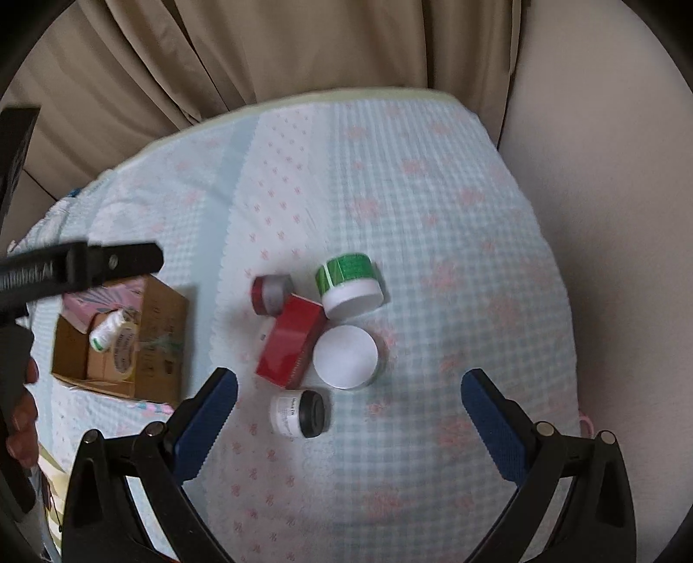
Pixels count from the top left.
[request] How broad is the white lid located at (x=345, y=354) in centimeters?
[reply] Roughly 7.1 centimetres.
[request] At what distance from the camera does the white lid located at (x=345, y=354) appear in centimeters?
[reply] I'd estimate 28.8 centimetres.
